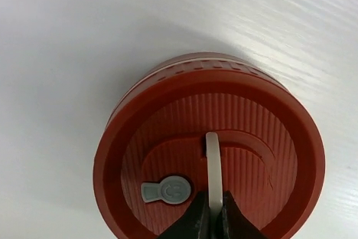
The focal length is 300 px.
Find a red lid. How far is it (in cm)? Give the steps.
Location: (270, 152)
Opposite edges: (97, 151), (323, 147)
Span in pixels = sqrt((323 - 97)^2 + (151 - 147)^2) = 226 px
True span: about 10.4 cm
Depth = focal length * true span / span in pixels = 300 * 10.4 / 226 = 13.8 cm
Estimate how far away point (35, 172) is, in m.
0.202
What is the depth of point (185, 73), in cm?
11.8
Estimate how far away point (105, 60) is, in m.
0.173
